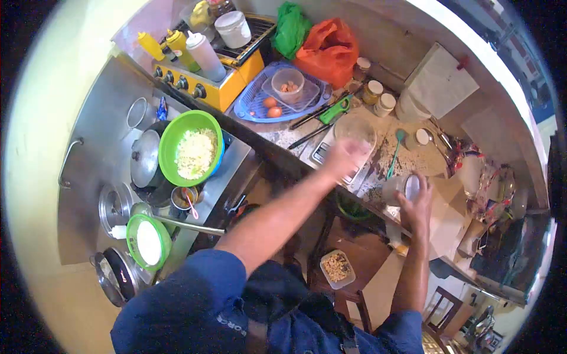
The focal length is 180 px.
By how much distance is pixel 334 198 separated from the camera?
0.85m

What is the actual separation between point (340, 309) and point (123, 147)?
1369 mm

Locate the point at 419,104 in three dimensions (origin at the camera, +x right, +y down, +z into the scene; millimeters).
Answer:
(418, -221, 419)

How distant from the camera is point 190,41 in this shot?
326mm

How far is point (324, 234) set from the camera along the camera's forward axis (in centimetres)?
86.4

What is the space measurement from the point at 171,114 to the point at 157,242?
0.57 m

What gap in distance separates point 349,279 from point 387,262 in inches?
38.64

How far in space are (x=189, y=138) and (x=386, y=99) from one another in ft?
2.38

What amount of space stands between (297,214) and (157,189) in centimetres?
60.1

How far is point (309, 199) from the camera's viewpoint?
357 millimetres

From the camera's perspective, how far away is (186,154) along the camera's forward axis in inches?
21.19

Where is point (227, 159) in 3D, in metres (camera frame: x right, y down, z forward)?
(-0.195, -0.056, 0.607)

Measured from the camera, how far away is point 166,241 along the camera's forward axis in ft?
1.80

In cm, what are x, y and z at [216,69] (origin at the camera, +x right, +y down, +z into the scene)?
(-20.2, -32.2, 45.4)

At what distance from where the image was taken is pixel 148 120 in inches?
26.12

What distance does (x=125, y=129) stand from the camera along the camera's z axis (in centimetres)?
69.3

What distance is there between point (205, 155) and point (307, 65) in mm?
426

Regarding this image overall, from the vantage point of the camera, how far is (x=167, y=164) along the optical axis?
535 mm
